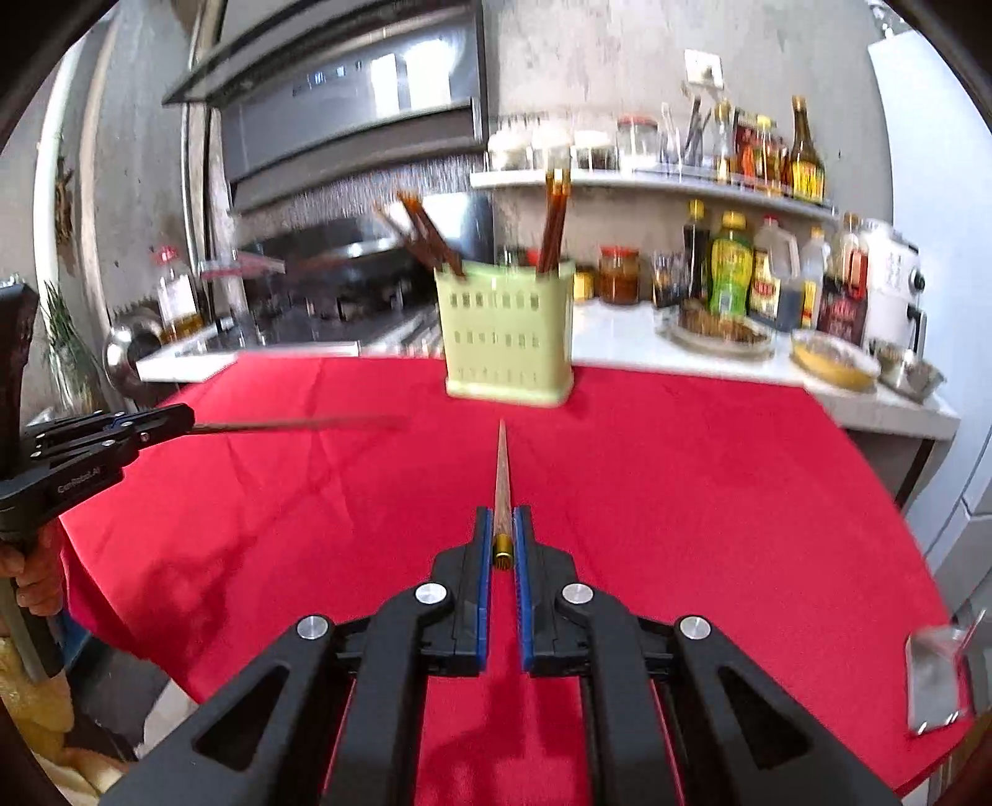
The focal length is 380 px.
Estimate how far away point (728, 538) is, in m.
0.223
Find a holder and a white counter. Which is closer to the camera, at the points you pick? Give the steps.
Holder: pixel (506, 332), depth ≈ 38.0 cm
White counter: pixel (620, 338), depth ≈ 59.9 cm
Comparison: 38.0 < 59.9
Answer: holder
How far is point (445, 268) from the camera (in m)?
0.365
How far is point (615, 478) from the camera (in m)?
0.289
